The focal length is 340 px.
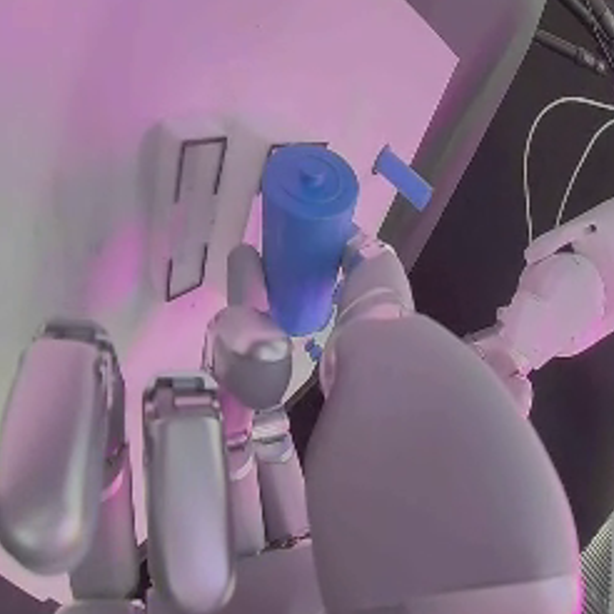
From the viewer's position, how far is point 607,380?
0.700m

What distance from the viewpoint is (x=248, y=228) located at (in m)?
0.143

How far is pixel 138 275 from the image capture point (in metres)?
0.119

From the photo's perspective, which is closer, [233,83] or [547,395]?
[233,83]

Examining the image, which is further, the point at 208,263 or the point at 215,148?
the point at 208,263

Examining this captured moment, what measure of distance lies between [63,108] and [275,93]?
80 mm

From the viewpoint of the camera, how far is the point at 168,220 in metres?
0.106

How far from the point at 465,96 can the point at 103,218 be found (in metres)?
0.383

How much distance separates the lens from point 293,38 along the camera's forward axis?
115mm

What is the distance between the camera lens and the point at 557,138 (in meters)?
0.570

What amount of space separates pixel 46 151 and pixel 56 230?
20 millimetres

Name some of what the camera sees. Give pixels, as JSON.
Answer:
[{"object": "board", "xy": [8, 26]}, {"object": "blue cylinder", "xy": [308, 230]}]

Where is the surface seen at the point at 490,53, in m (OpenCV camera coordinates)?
(0.209, -0.243, 0.320)

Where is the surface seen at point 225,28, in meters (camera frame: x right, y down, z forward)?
(-0.026, -0.070, 0.092)

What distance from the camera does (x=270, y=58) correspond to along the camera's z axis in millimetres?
113

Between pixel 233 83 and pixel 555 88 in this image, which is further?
pixel 555 88

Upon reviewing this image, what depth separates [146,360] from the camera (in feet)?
0.491

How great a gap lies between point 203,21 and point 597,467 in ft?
4.119
